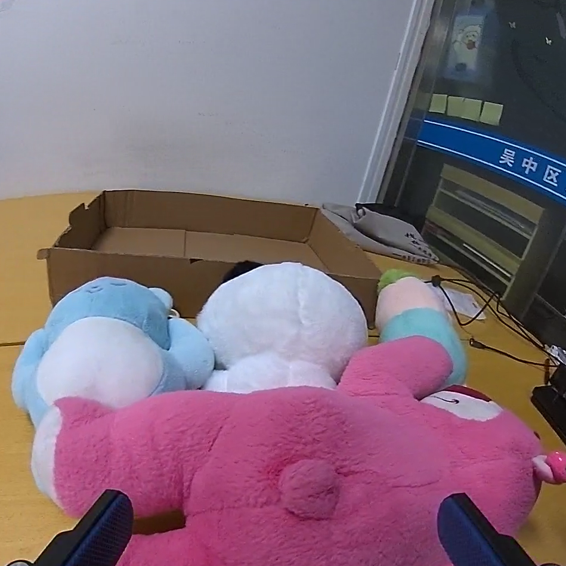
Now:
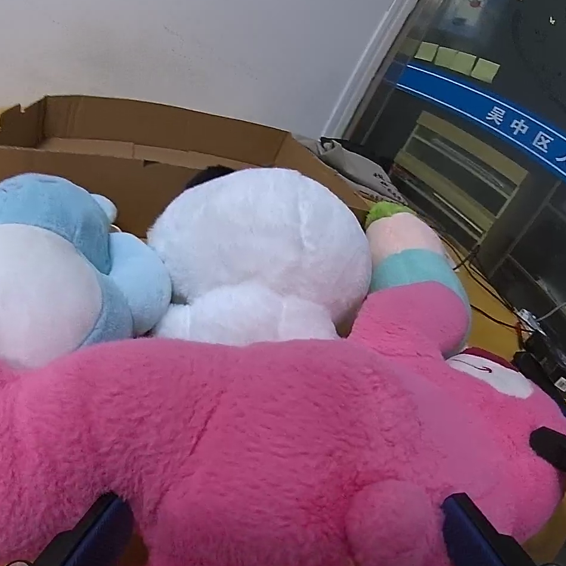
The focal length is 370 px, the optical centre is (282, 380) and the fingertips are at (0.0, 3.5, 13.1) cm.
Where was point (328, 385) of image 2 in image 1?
[281, 409]
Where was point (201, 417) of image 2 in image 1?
[215, 430]
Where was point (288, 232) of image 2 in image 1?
[289, 314]
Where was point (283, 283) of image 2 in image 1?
[288, 351]
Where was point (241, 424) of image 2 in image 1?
[234, 432]
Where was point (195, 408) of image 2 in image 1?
[212, 425]
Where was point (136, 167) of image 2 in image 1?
[184, 265]
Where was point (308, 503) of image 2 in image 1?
[262, 470]
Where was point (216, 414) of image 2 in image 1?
[223, 428]
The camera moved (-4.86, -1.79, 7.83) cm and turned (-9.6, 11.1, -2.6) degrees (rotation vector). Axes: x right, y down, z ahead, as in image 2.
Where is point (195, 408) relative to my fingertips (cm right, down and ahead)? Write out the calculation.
In image 1: (212, 425)
Lens distortion: small
With the camera's turn undone = (212, 425) rotated by (9.6, -11.1, 2.6) degrees = (134, 358)
Parallax in x = 134 - 195 = -61 px
Pixels from centre = 134 - 282 = -148 px
Depth = (focal length · move right - pixels from centre · move ahead) / parallax = (370 · (-4.86) - (-148) · 7.83) / (-61) = (-1798.2 - (-1158.84)) / (-61) = -639.36 / (-61) = 10.5 cm
Right of the camera = (x - centre x) · depth / focal length = (195 - 282) · 10.5 / 370 = -2.5 cm
Down from the camera = (y - centre y) · depth / focal length = (408 - 380) · 10.5 / 370 = 0.8 cm
Offset = (right, down, depth) - fingertips = (-2.5, 0.8, 10.5) - (0.0, 3.5, 13.1) = (-2.5, -2.7, -2.6) cm
Between the fingers? no
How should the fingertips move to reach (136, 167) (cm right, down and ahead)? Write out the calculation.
In image 1: (184, 265)
Lens distortion: too large to triangulate
Depth by eye ≈ 24.3 cm
Right of the camera ≈ -11.6 cm
Down from the camera ≈ -17.0 cm
Offset = (right, down, depth) - fingertips = (-11.6, -17.0, 24.3) - (0.0, 3.5, 13.1) = (-11.6, -20.5, 11.2) cm
Between the fingers? no
